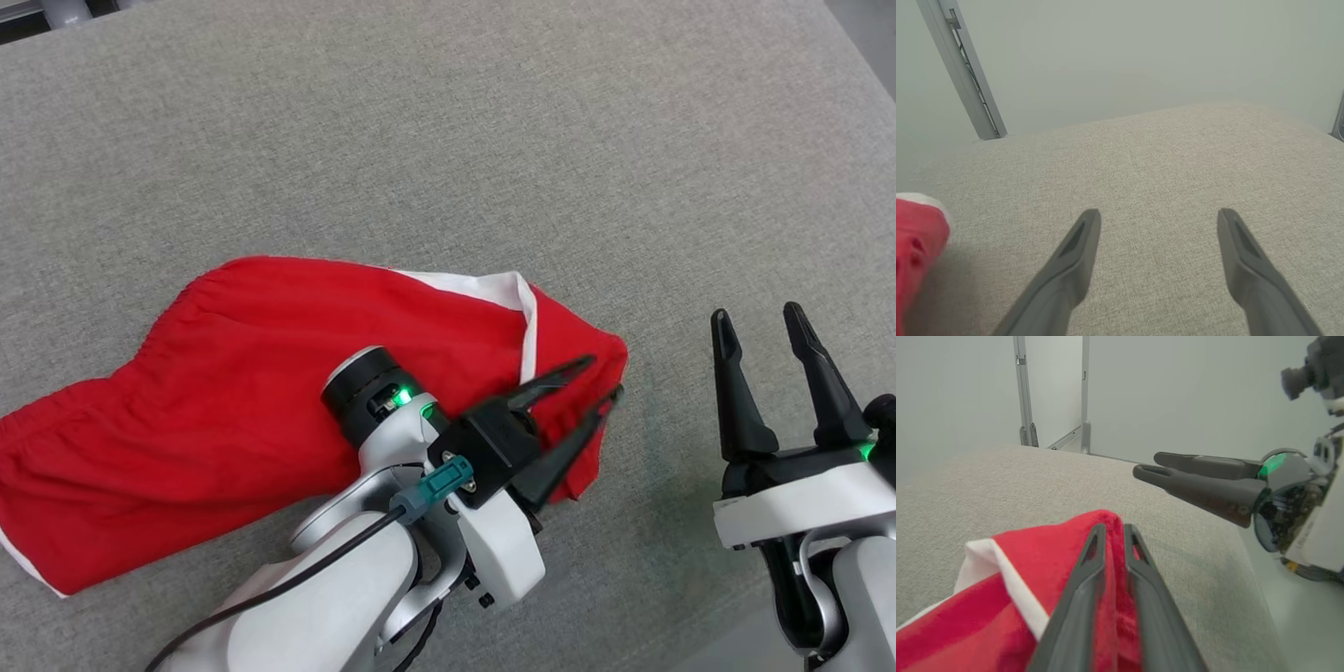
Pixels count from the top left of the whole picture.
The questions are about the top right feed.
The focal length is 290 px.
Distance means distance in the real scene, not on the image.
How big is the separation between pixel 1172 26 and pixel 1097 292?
639mm

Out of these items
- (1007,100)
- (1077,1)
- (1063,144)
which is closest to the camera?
(1063,144)

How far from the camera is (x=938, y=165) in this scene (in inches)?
13.52

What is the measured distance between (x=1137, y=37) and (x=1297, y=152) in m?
0.492

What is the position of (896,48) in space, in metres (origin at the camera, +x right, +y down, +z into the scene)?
(-0.434, -0.232, 0.618)

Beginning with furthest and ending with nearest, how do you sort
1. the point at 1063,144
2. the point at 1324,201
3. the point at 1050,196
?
the point at 1063,144, the point at 1050,196, the point at 1324,201

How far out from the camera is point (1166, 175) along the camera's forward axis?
10.56 inches

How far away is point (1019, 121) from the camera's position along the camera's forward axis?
2.379ft

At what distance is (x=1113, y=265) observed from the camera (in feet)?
0.611

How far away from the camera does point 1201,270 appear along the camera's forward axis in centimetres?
17.3

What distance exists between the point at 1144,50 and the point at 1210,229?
22.36 inches

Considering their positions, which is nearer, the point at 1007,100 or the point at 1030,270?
the point at 1030,270

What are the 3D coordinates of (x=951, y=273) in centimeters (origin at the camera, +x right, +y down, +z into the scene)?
(-11.1, 7.0, 19.8)

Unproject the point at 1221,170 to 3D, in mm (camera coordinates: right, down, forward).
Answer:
(95, 2, 264)

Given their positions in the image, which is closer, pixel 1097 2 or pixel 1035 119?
pixel 1097 2

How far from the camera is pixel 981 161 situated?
13.36 inches

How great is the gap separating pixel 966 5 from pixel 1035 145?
16.08 inches

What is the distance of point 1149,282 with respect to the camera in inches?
6.78

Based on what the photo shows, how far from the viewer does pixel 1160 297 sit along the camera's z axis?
16.3 centimetres

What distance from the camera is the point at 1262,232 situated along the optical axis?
0.192 meters

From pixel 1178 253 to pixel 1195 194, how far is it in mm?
65

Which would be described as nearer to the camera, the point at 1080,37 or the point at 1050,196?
the point at 1050,196

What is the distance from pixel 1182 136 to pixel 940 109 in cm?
58.7
